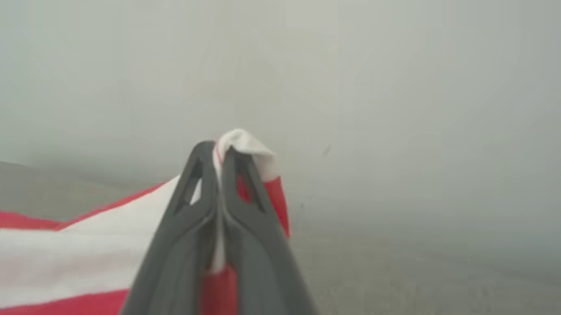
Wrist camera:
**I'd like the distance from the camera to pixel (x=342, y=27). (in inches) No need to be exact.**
around 16 in

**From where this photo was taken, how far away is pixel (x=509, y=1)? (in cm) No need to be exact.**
around 34 cm

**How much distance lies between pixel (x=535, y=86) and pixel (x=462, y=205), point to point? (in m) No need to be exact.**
around 0.14 m

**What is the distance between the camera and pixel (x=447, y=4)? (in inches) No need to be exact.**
around 14 in

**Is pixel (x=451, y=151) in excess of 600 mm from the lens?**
no

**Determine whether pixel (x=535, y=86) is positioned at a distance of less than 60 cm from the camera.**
yes

